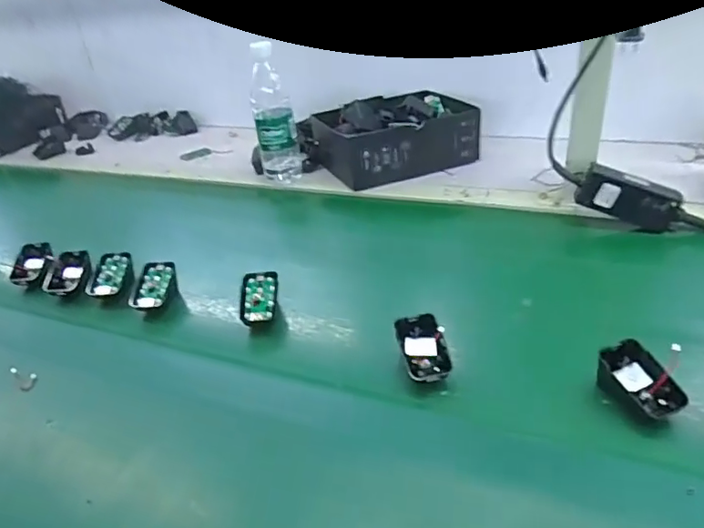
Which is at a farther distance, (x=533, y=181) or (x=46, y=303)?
(x=533, y=181)

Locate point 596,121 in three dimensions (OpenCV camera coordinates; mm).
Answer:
(310, -182, 692)

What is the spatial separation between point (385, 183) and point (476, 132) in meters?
0.174

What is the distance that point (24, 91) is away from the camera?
4.211ft

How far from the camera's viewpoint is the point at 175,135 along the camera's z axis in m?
1.257

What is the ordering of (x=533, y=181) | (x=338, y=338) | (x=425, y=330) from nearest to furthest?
1. (x=425, y=330)
2. (x=338, y=338)
3. (x=533, y=181)

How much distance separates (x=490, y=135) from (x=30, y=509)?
2.892 ft

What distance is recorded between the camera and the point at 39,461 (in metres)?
0.477

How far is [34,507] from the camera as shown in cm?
44.3

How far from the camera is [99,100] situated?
139.2 centimetres

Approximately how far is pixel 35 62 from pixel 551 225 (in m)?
1.417

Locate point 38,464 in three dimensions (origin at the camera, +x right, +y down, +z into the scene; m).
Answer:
(-0.283, 0.181, 0.473)

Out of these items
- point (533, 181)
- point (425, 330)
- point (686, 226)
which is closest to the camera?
point (425, 330)

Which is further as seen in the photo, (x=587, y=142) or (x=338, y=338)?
(x=587, y=142)

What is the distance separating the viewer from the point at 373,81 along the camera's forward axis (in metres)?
1.052

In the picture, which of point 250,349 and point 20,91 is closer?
point 250,349

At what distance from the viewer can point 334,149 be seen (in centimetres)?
91.1

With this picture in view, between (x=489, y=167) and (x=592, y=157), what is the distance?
0.724 feet

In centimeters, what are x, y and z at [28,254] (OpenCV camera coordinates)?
(-46.6, -1.4, 75.3)

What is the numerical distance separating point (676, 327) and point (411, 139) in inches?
17.94

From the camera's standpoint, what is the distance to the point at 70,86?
1420 millimetres

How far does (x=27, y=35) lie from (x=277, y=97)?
92.4 cm

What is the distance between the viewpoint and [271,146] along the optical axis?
2.939 ft
